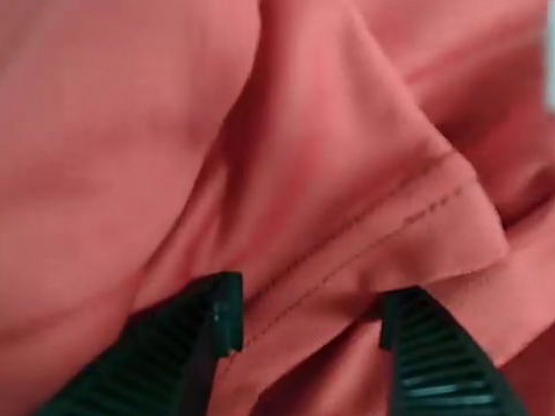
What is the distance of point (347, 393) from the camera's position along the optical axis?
5.11 inches

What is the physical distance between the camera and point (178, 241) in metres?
0.117

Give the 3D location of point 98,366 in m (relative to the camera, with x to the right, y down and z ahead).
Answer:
(-0.034, 0.030, 0.098)

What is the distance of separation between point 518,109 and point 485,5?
0.025 m

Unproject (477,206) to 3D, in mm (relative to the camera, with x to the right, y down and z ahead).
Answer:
(42, 0, 112)

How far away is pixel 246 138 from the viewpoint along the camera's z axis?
120mm

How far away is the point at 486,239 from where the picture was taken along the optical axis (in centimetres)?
11.4

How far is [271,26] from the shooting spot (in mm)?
113

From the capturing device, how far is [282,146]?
11.8 centimetres

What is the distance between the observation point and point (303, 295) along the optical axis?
0.125m

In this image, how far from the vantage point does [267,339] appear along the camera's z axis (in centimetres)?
12.8

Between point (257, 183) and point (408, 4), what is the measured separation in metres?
0.051

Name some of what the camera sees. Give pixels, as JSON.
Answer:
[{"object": "red shirt", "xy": [128, 110]}]

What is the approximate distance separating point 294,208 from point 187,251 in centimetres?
2.6

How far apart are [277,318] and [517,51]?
0.267 ft

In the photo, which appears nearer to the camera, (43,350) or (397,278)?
(43,350)

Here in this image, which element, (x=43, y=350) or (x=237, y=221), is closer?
(x=43, y=350)

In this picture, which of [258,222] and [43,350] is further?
[258,222]
